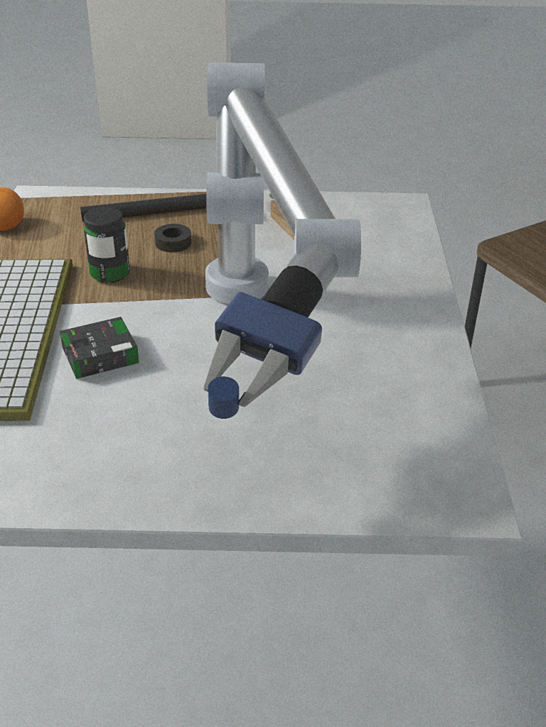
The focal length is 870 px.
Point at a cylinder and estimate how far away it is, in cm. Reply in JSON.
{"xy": [223, 397], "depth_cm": 88.4}
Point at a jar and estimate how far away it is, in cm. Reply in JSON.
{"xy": [106, 244], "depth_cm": 125.2}
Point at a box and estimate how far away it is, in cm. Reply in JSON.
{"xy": [99, 347], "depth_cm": 112.5}
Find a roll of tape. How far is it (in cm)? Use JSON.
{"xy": [173, 238], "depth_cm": 136.8}
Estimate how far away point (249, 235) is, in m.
1.213
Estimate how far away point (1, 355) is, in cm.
112.8
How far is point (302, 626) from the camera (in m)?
1.842
